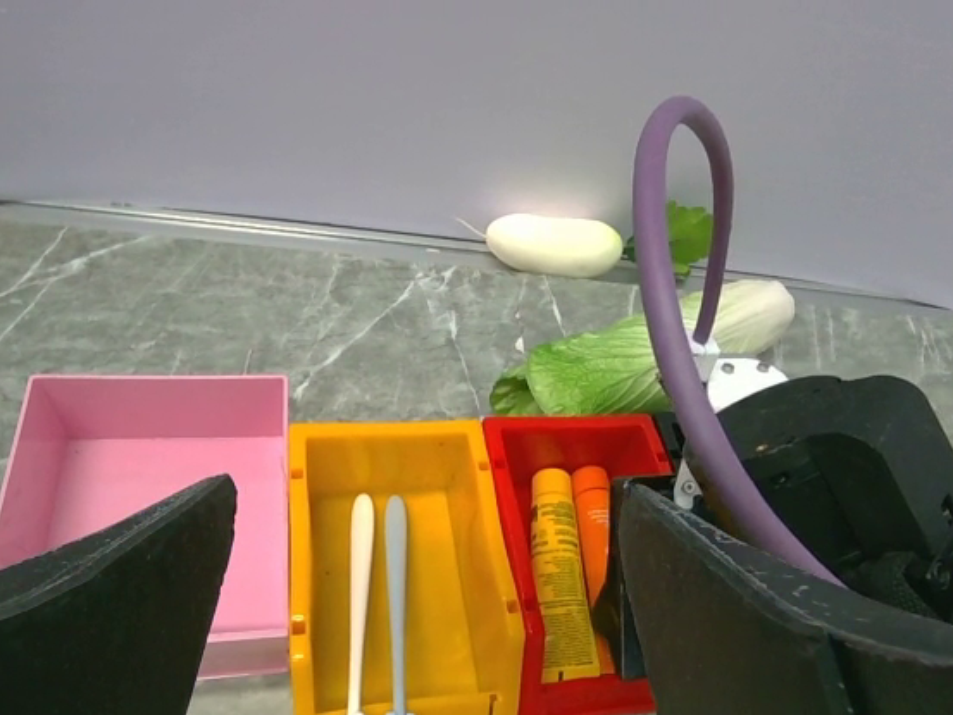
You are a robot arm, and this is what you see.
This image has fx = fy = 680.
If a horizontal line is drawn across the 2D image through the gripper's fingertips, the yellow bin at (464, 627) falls below it.
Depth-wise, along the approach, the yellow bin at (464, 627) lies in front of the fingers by 8.8 cm.
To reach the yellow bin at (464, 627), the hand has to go right.
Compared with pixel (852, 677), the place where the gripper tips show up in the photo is higher.
